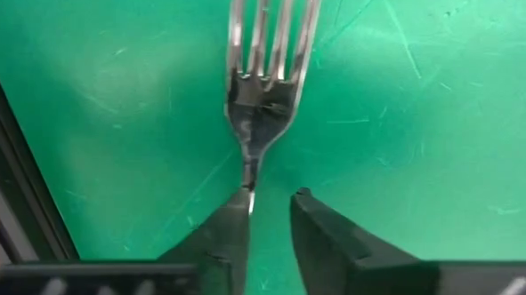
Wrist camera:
1. How far apart sideways are the gripper tips and the fork at pixel [262, 108], and in what direction? I need it in millimetres.
left 3 millimeters
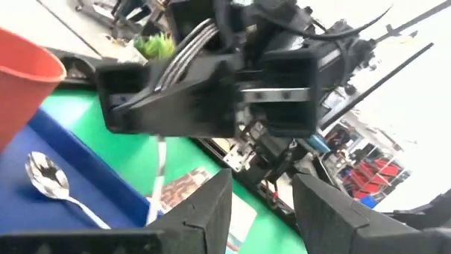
2. How far apart sideways are the gripper tips and the spoon at pixel [53, 187], and in what direction? I need it in millimetres.
left 214 millimeters
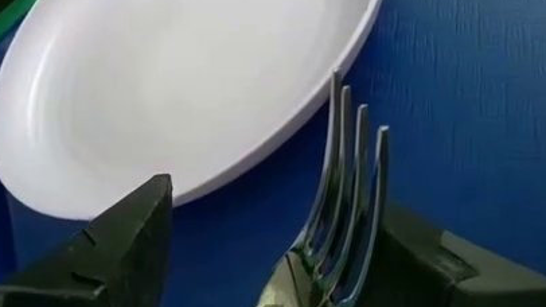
3. How far apart sideways are the gripper tips and the plate at pixel [190, 32], and in what direction? I need it in millimetres.
left 26 millimeters
